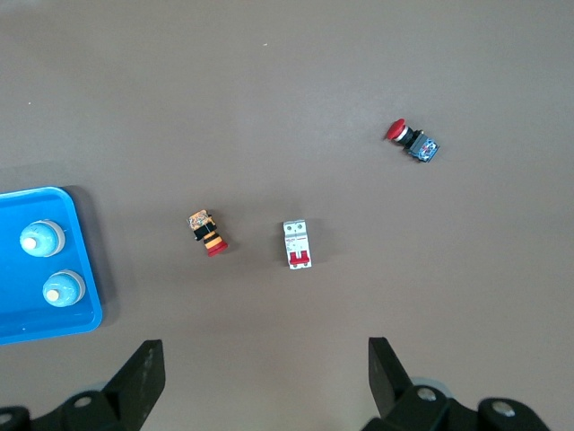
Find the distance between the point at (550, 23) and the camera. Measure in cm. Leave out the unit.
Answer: 54.5
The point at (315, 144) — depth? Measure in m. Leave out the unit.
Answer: 0.583
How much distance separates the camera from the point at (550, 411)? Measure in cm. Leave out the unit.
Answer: 66.8
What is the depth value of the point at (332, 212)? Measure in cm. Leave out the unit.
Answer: 60.3
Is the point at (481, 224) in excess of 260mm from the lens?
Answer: yes
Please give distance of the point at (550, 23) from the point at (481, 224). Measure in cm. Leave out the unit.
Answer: 33.2
